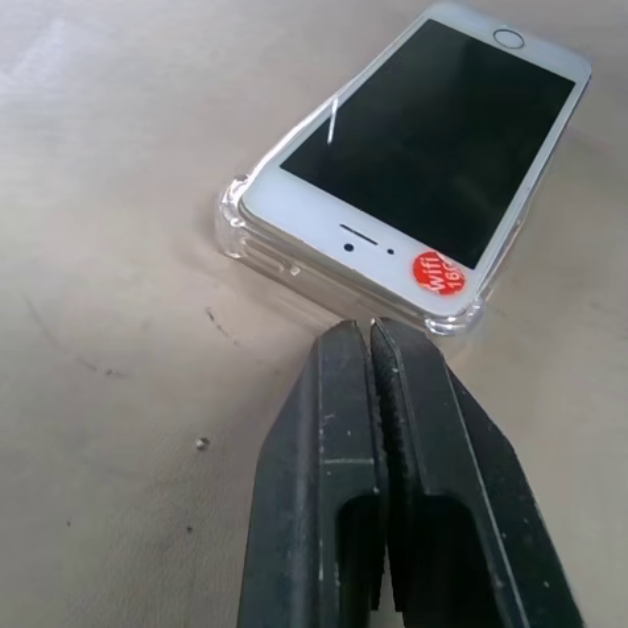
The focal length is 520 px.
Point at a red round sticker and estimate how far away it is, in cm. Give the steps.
Pixel: (436, 273)
Edges: (414, 258), (458, 292)
Size in pixels = √((458 - 414)² + (292 - 258)²) = 56 px
True size ≈ 1.1 cm
Depth = focal length × true size / size in pixels = 520 × 1.1 / 56 = 10.2 cm
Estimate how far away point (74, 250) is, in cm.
10.8
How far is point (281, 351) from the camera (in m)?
0.107
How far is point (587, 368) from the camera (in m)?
0.112
